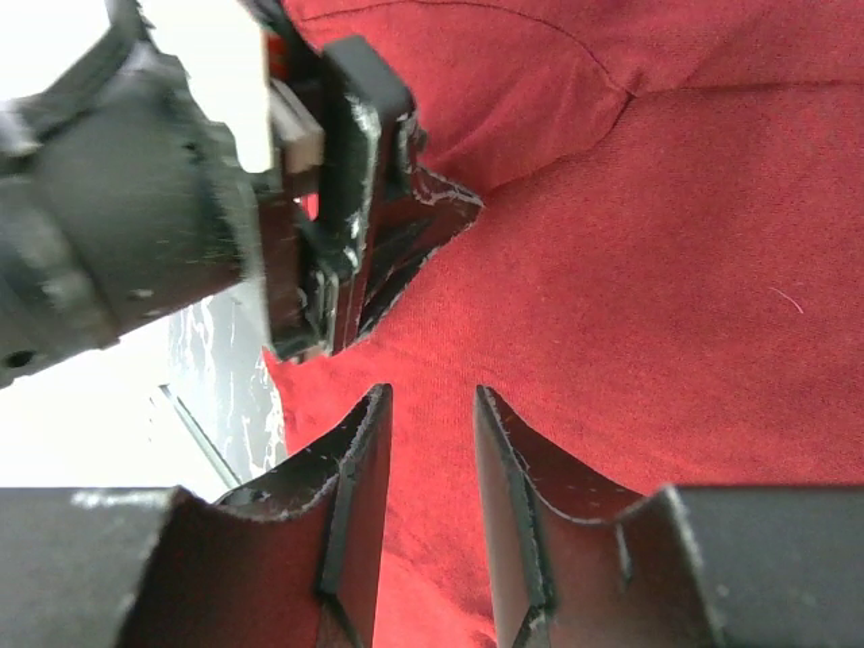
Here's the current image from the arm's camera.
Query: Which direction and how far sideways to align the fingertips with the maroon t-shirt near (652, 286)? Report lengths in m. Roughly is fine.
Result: From here, 0.07 m right.
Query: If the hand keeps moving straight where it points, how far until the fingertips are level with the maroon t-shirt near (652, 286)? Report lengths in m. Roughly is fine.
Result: Estimated 0.04 m.
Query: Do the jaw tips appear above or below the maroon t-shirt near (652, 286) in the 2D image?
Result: The jaw tips appear below the maroon t-shirt near (652, 286) in the 2D image.
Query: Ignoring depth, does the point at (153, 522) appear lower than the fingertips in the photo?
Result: Yes.
